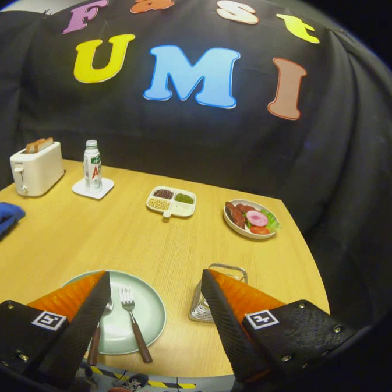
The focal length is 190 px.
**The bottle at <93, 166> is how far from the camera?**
Approximately 20.1 inches

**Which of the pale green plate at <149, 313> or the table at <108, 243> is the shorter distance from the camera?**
The pale green plate

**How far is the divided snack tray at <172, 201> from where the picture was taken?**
Approximately 23.0 inches

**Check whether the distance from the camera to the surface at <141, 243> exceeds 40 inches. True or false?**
False

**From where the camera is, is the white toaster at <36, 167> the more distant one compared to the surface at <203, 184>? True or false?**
False

